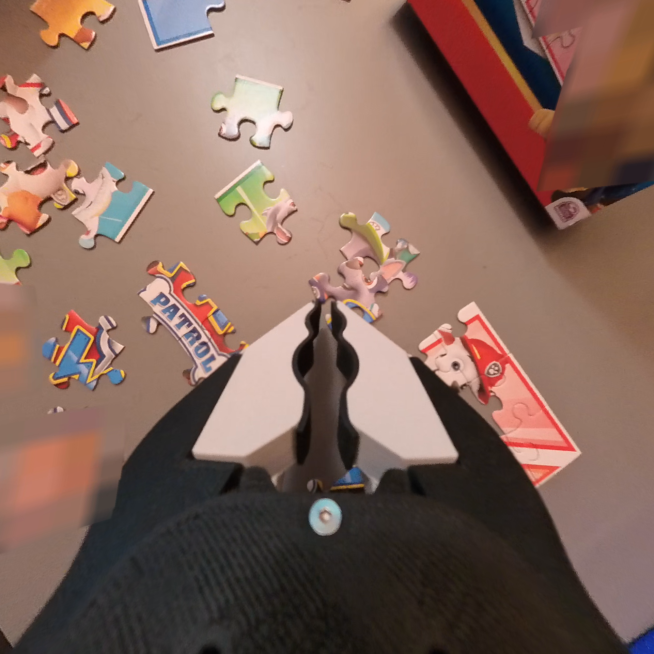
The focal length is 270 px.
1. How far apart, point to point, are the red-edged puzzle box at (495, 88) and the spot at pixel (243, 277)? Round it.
around 7 inches
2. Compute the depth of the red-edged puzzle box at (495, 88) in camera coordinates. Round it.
around 6 inches
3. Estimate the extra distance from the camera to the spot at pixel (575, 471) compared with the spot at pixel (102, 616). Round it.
around 5 inches
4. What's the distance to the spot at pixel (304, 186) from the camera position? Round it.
around 7 inches
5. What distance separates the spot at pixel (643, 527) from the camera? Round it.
around 7 inches
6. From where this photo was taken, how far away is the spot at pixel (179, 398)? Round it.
around 7 inches
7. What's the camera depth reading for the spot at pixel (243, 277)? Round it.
around 7 inches
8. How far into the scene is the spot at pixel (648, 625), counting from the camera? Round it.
around 7 inches
